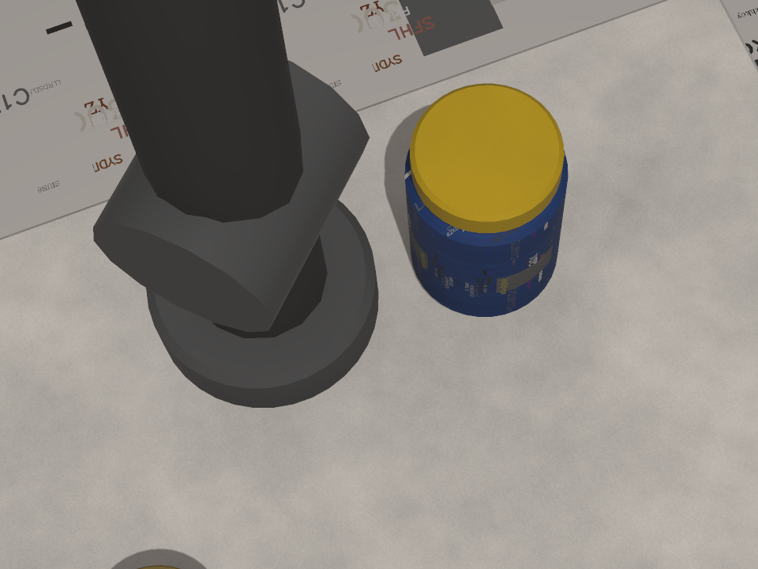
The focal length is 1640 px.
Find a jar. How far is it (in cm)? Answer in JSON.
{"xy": [485, 198], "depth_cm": 63.2}
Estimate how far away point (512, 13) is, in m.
1.58
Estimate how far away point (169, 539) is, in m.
0.70
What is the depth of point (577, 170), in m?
0.75
